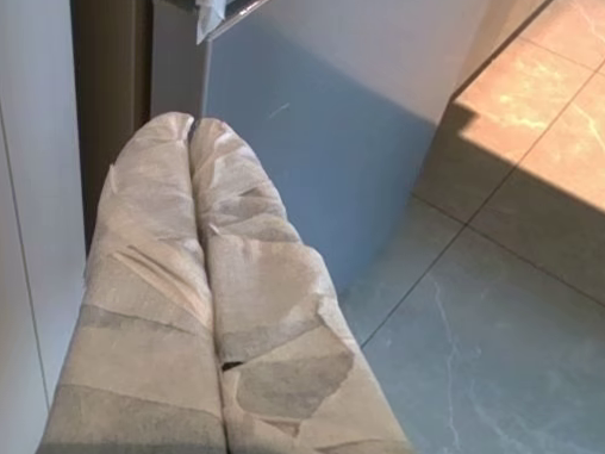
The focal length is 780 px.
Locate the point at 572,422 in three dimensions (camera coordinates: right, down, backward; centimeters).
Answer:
(39.3, 29.3, -131.9)

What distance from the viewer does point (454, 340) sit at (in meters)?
1.374

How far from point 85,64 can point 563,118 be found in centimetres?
138.2

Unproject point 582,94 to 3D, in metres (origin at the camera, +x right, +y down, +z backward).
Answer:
(0.577, -0.286, -1.824)

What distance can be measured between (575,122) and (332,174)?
1.021 m

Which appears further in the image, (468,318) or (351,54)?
(468,318)

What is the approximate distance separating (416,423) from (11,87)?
94.1cm

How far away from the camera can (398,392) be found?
4.238ft

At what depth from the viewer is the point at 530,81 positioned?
182.8 centimetres

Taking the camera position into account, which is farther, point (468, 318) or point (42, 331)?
point (468, 318)

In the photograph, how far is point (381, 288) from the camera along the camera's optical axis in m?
1.408

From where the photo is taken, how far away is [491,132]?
170.2 cm

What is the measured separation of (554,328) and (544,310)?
34mm

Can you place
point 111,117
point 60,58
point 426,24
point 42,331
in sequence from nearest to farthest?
point 60,58, point 111,117, point 42,331, point 426,24

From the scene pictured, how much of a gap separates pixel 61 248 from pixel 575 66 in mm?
1507

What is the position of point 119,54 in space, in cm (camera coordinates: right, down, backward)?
(-13.2, -12.6, -54.8)

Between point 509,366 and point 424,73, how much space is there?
57.8 centimetres

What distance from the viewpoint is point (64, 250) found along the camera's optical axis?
66.2 cm

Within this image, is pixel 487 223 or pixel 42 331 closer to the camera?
pixel 42 331

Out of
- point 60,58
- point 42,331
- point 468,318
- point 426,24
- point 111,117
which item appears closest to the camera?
point 60,58

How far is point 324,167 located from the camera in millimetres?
858

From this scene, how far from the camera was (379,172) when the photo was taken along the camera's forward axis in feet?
3.548

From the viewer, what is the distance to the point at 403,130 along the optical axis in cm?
105.8
